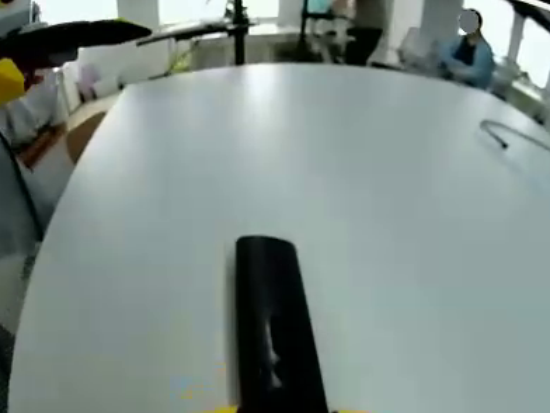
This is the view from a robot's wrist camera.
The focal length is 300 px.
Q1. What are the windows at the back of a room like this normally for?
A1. Letting in daylight and air.

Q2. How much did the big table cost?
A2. I can't tell that from the photo.

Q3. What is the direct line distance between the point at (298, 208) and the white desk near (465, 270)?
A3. 0.128 m

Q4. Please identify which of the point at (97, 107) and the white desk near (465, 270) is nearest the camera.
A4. the white desk near (465, 270)

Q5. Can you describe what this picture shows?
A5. A wide pale tabletop in a bright room, with a black gripper part reaching over it, a dark curved cable-like item at the right, and people and windows in the background.

